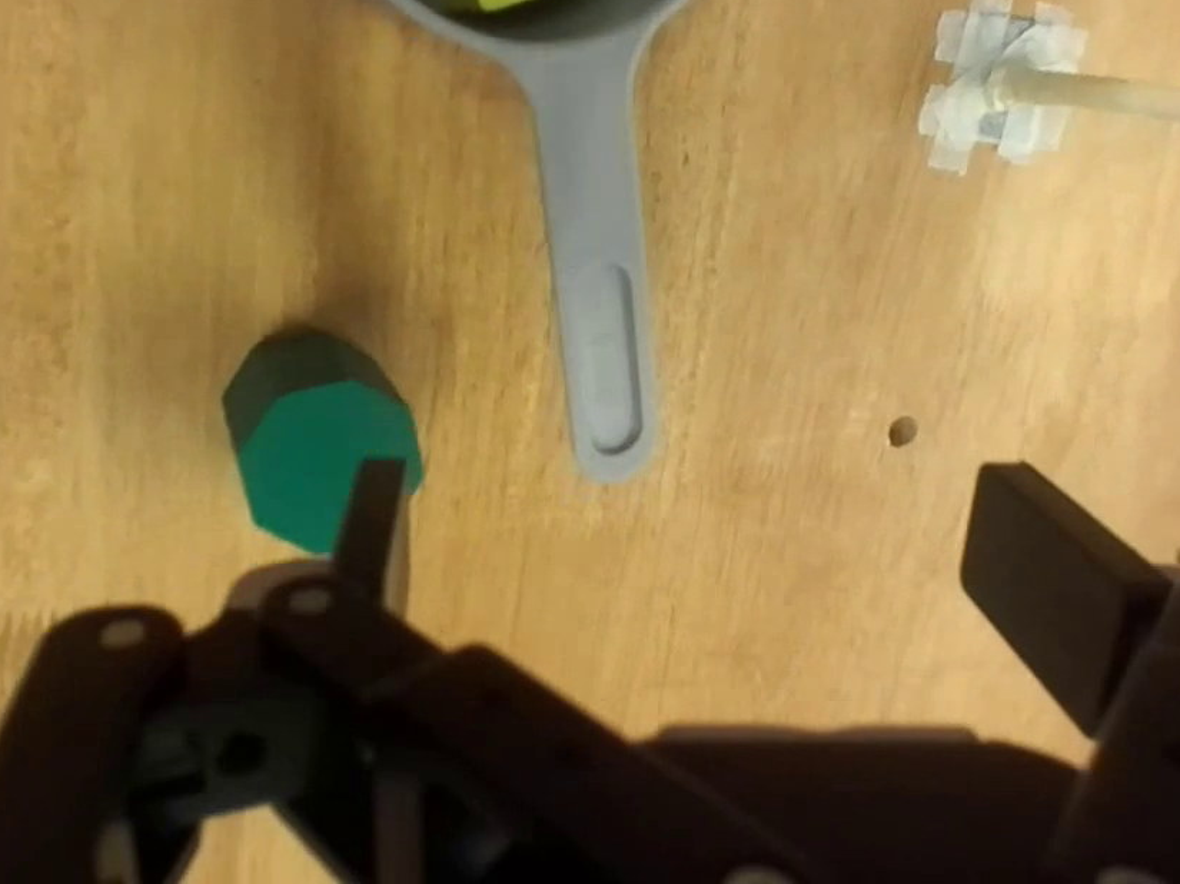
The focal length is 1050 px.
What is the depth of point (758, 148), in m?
0.266
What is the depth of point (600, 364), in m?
0.208
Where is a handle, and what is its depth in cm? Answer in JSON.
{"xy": [578, 80], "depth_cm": 18.5}
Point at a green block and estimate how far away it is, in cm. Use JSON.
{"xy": [318, 414], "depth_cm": 21.0}
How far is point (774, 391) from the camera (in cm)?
28.9
